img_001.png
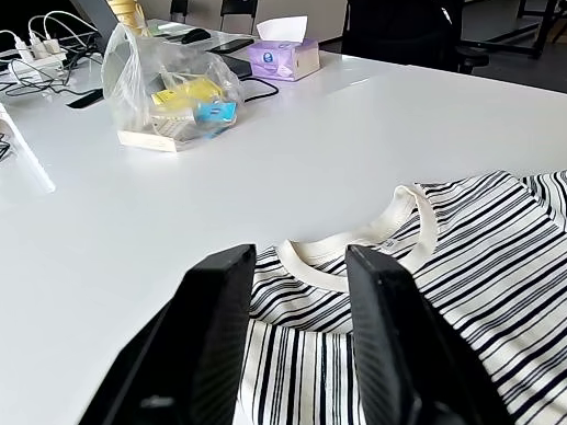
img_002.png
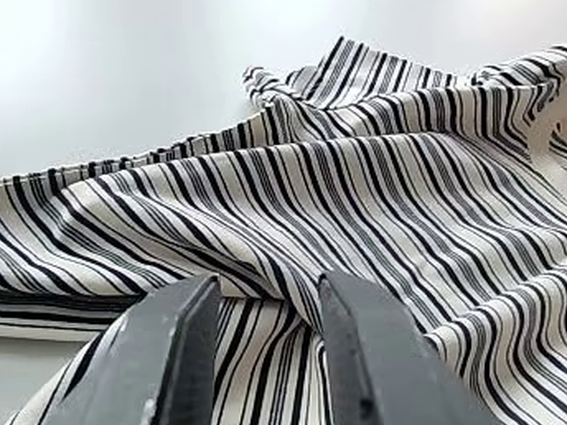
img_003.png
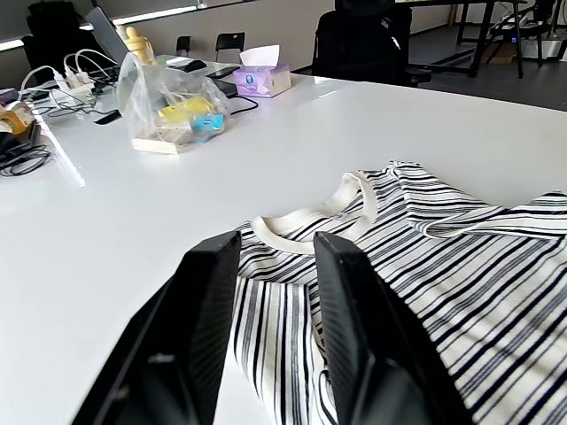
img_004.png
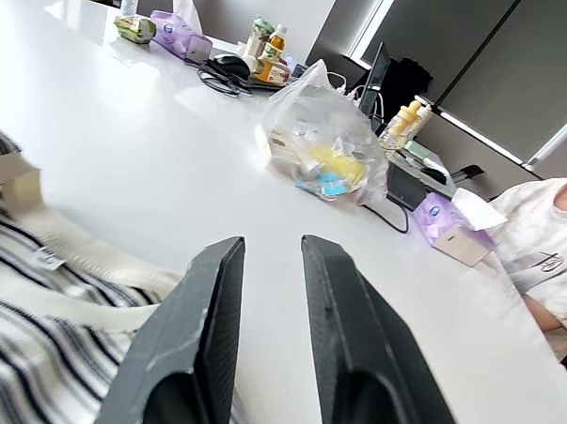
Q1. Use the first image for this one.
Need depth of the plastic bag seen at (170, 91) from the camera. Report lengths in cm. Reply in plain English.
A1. The plastic bag seen at (170, 91) appears at a camera distance of 52.0 cm.

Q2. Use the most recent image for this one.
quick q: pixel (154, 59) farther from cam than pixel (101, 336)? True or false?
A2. True.

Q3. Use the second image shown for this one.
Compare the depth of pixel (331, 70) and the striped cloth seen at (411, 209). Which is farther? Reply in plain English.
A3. Seen from the camera, of pixel (331, 70) and the striped cloth seen at (411, 209) the further one is pixel (331, 70).

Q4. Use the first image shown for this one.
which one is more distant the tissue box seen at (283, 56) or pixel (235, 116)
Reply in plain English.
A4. Of the tissue box seen at (283, 56) and pixel (235, 116), the camera is farther from the tissue box seen at (283, 56).

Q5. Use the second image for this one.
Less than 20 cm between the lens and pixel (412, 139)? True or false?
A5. False.

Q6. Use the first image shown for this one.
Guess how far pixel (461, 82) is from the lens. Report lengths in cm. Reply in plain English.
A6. From where the picture was taken, pixel (461, 82) is about 59.9 cm away.

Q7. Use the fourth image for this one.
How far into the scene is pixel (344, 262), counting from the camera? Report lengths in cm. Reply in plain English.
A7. The camera is separated from pixel (344, 262) by 7.5 cm.

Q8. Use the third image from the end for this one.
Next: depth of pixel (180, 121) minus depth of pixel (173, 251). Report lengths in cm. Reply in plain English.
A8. The range offset of pixel (180, 121) beyond pixel (173, 251) is 8.6 cm.

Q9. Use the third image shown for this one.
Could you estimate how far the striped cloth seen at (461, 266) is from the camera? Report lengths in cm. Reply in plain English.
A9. The z-distance from the camera to the striped cloth seen at (461, 266) is 22.8 cm.

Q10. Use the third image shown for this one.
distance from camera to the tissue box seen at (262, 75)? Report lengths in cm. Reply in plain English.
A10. The range from the camera to the tissue box seen at (262, 75) is 68.0 cm.

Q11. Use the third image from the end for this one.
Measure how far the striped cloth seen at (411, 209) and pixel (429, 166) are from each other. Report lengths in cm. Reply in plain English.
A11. Pixel (429, 166) lies at a distance from the striped cloth seen at (411, 209) of about 3.2 cm.

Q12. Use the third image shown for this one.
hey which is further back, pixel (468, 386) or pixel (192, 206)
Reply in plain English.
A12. Comparing pixel (468, 386) with pixel (192, 206), the object at greater depth is pixel (192, 206).

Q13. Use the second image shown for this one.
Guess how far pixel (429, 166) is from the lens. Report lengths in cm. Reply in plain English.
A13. The depth of pixel (429, 166) is 29.3 cm.

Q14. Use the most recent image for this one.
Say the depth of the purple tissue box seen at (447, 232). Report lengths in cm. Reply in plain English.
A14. Looking through the camera, the purple tissue box seen at (447, 232) is about 52.1 cm away.

